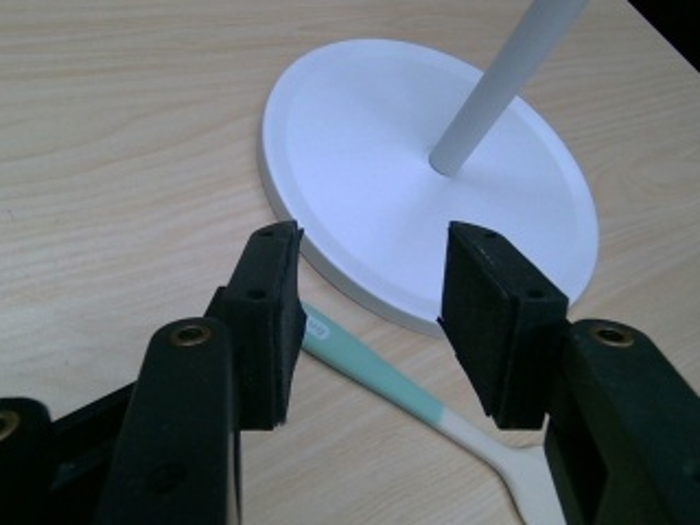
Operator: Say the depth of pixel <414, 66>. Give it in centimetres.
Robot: 31.5 cm
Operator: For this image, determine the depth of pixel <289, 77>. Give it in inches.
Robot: 10.6 in
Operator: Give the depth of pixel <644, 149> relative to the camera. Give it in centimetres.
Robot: 37.8 cm
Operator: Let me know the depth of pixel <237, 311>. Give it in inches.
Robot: 3.0 in
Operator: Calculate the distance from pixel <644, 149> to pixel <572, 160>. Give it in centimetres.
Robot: 10.8 cm
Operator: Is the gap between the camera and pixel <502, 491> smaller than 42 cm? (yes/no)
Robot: yes
